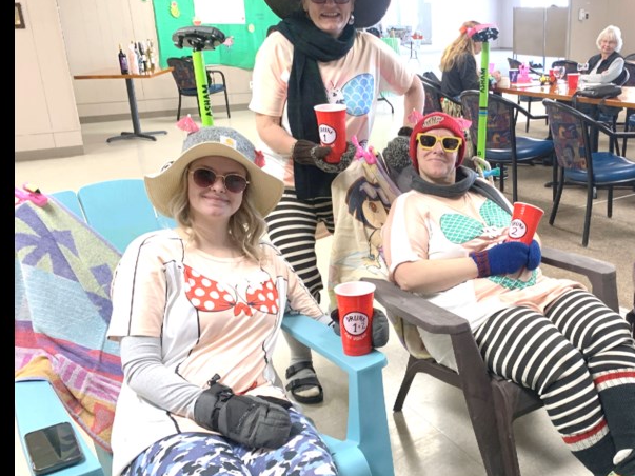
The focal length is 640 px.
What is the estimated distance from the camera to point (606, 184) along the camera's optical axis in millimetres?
3876

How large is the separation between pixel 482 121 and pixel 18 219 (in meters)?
2.53

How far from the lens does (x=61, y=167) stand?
6.81 m

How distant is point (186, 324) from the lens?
1.56 metres

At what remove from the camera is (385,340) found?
1.62 meters

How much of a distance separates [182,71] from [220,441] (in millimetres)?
7809

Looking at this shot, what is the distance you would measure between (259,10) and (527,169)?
5800mm

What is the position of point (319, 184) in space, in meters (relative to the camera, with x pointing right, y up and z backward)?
(0.01, 0.18, -2.24)

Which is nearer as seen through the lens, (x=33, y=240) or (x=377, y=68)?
(x=33, y=240)

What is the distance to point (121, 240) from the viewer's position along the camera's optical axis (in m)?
2.09

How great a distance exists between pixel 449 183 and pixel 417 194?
0.12 m

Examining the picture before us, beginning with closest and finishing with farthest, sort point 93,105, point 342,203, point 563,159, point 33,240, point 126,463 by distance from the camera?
point 126,463 < point 33,240 < point 342,203 < point 563,159 < point 93,105

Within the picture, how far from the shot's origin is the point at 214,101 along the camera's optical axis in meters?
10.1

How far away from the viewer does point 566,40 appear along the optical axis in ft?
45.5

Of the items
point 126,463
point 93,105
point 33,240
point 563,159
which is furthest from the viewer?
point 93,105

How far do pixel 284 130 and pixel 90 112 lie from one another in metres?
8.26

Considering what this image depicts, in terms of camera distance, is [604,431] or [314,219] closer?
[604,431]

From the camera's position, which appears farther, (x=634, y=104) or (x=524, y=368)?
(x=634, y=104)

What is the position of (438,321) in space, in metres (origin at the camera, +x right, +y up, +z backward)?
(0.32, -0.22, -1.69)

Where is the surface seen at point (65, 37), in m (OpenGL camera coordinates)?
(-3.39, 2.72, -9.31)

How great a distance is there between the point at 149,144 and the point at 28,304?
6533mm

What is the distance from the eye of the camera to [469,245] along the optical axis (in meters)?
2.00

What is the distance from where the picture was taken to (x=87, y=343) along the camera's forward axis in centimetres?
173
